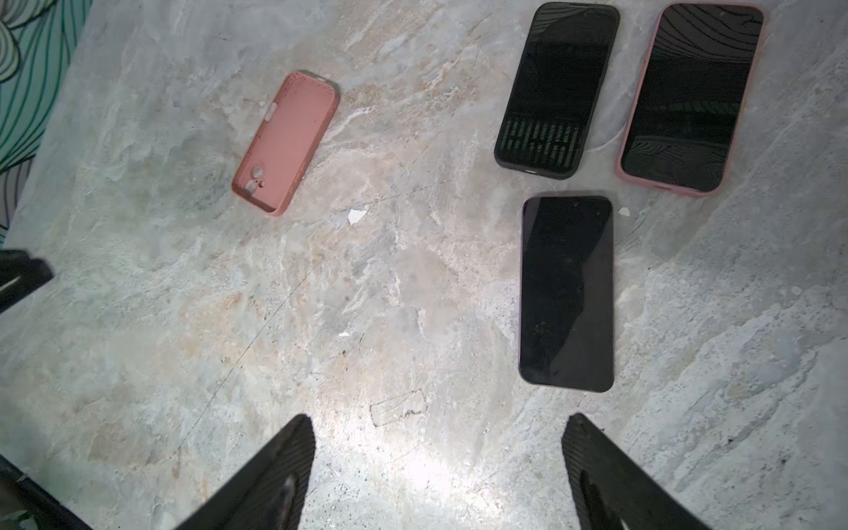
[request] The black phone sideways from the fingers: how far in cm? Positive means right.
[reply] +11.2
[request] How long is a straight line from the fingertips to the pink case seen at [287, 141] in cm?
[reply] 34.6
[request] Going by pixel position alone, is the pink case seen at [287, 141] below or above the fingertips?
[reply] above
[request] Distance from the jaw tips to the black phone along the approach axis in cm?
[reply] 24.1
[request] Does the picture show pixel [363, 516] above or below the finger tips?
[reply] below
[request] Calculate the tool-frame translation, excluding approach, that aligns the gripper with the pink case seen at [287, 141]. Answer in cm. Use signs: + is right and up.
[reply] (-16.5, +4.8)
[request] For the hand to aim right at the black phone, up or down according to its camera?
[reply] up
